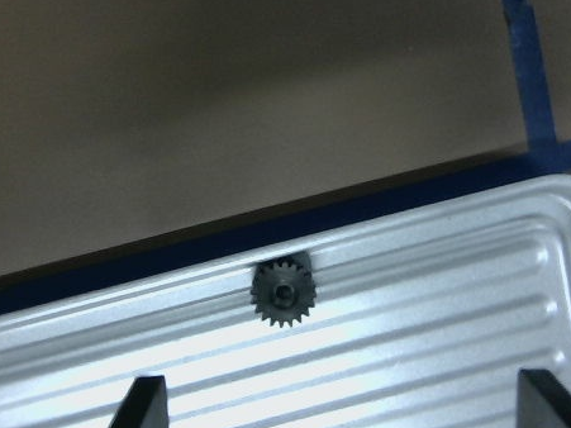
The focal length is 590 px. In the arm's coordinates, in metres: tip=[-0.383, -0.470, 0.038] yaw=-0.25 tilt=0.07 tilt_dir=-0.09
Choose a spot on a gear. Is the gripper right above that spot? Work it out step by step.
Gear: pixel (282, 290)
Going straight down, the gripper lands at: (320, 330)
Error right in the image: about -0.013 m
Error up in the image: about 0.017 m
Image right, in the arm's axes = (cos(yaw), sin(yaw)) = (cos(-0.25), sin(-0.25)) = (0.969, -0.247)
Image up, in the arm's axes = (-sin(yaw), cos(yaw)) = (0.247, 0.969)
Move = error right * image right + error up * image up = -0.013 * (0.969, -0.247) + 0.017 * (0.247, 0.969) = (-0.008, 0.020) m
New position = tip + move = (-0.383, -0.470) + (-0.008, 0.020) = (-0.391, -0.450) m
Distance to move = sqrt((-0.008)^2 + 0.020^2) = 0.022 m
Lined up (within 0.02 m)? 0.022 >= 0.02, so no
